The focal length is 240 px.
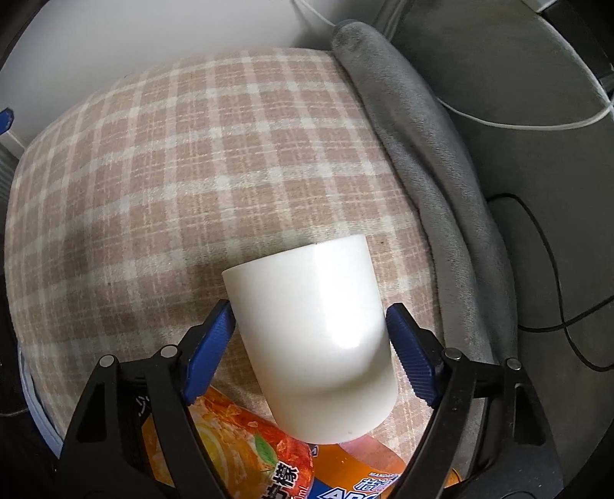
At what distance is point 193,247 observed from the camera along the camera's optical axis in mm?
105

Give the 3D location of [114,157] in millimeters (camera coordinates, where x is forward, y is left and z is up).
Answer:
(101, 119, 52)

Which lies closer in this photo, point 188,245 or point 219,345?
point 219,345

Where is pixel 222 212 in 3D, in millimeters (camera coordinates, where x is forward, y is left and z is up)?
(111, 43, 15)

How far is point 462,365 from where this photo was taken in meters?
0.061

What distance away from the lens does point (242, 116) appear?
12.5 cm

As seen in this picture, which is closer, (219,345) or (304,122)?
(219,345)

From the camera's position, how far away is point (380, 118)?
0.478 ft

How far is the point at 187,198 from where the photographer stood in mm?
108

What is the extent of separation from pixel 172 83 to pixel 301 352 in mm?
185

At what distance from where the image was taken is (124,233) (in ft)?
0.317

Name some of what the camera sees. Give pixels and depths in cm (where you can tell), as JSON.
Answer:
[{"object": "grey blanket", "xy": [430, 154], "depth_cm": 13.3}, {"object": "cream-white plastic cup", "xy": [319, 338]}, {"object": "orange-labelled bottle", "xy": [250, 453]}]

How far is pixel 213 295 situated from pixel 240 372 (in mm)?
41

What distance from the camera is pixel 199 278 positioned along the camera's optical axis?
0.338ft

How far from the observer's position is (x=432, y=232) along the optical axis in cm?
13.5

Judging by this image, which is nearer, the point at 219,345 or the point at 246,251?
the point at 219,345

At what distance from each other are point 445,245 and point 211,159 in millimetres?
148

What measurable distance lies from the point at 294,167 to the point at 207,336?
94mm
